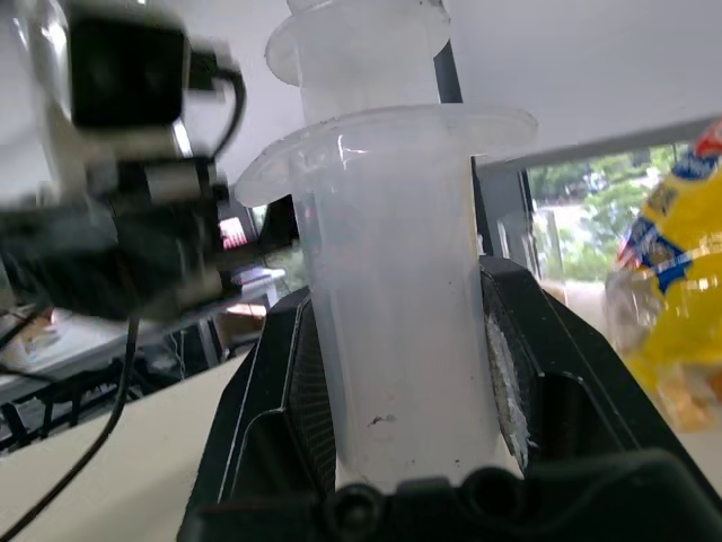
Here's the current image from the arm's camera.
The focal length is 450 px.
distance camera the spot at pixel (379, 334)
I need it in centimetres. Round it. 8 cm
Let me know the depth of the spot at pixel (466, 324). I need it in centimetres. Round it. 8 cm
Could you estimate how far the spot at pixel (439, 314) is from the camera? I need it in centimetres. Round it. 8 cm
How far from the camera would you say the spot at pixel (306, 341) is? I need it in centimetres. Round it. 8 cm
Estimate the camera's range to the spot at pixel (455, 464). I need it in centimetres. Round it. 8 cm
